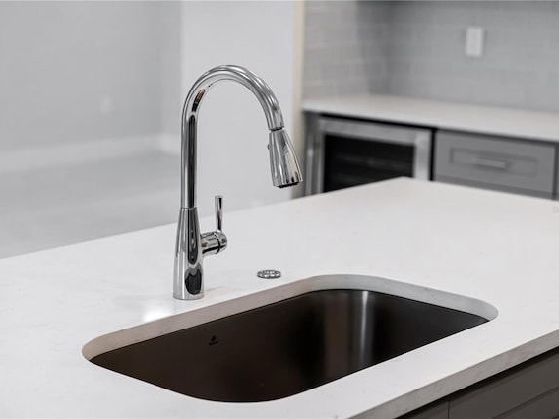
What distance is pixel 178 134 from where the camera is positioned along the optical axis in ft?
13.3

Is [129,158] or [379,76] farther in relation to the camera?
[379,76]

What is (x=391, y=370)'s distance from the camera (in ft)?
4.48

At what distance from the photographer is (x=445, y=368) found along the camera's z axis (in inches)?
54.1

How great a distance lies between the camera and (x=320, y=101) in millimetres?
4259

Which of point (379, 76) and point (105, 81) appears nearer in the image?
point (105, 81)

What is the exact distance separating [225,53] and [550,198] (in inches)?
61.5

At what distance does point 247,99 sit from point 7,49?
131cm

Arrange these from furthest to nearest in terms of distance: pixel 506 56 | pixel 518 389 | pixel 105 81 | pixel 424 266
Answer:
pixel 506 56
pixel 105 81
pixel 424 266
pixel 518 389

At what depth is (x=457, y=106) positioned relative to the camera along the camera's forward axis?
14.3 feet

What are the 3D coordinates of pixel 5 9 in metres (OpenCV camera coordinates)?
(-0.91, -0.67, 3.24)

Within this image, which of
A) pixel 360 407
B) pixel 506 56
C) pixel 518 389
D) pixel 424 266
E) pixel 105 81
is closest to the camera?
pixel 360 407

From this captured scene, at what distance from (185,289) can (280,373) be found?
0.88 feet

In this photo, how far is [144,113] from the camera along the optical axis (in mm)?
3819

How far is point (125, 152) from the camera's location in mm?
3802

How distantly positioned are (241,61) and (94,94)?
917 mm

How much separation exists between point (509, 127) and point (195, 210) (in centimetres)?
231

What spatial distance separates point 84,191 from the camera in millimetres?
3649

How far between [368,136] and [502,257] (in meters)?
2.16

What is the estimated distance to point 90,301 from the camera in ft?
5.39

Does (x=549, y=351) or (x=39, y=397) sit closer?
(x=39, y=397)

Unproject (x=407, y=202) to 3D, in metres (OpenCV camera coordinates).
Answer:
(0.32, -0.02, 2.44)

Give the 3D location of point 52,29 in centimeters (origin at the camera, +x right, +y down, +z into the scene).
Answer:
(-79, -63, 339)
